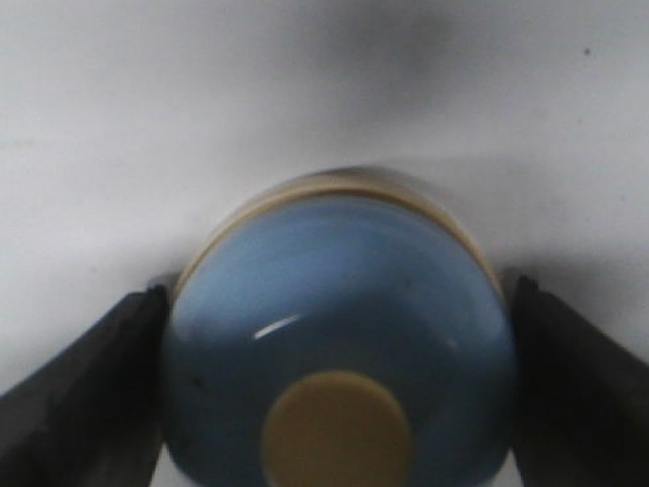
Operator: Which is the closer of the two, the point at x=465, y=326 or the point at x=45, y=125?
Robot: The point at x=465, y=326, it seems.
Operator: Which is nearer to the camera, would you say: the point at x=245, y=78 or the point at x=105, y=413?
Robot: It's the point at x=105, y=413.
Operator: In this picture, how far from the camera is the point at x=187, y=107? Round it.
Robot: Close to 12 cm.
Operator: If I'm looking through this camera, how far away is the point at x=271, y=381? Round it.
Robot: Roughly 9 cm.
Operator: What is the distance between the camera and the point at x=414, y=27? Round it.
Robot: Its depth is about 12 cm.
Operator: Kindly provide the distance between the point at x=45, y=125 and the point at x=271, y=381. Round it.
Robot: That's roughly 7 cm.
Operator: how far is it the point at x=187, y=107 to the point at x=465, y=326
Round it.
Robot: About 6 cm, straight-line.
